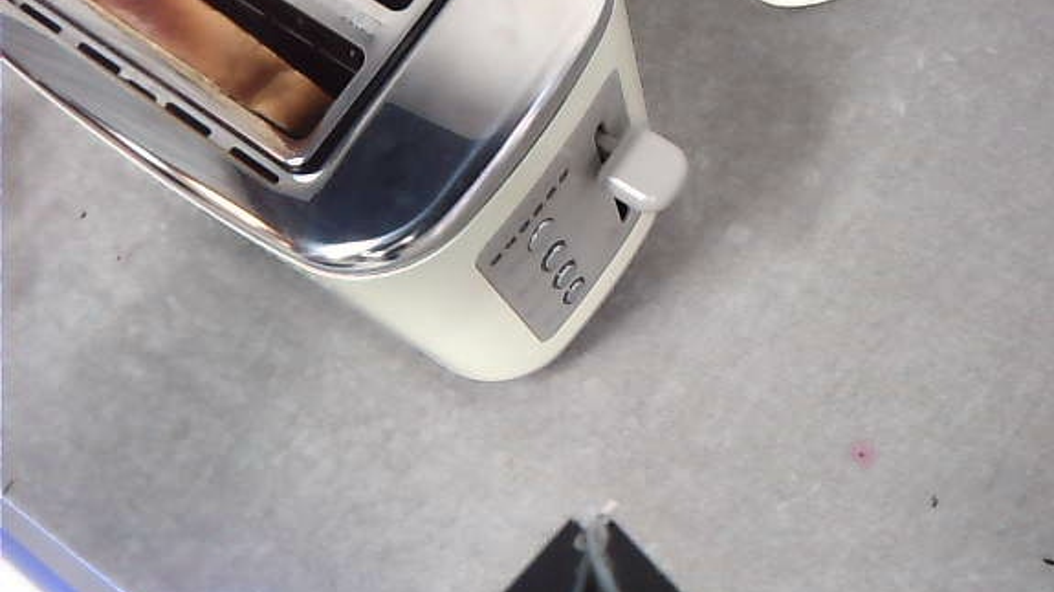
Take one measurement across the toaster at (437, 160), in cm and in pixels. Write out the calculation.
Actual size ≈ 18.5 cm
Edges: (134, 160), (684, 160)
Apparent size = 684 − 134 = 550 px
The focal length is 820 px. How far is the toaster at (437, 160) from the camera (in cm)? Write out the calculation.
Distance = focal length × actual size ÷ apparent size = 820 × 18.5 ÷ 550 = 27.6 cm
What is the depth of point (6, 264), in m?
0.488
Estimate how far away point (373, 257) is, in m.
0.254
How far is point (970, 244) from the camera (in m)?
0.401
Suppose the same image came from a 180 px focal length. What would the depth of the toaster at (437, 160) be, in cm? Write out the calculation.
Distance = focal length × actual size ÷ apparent size = 180 × 18.5 ÷ 550 = 6.1 cm
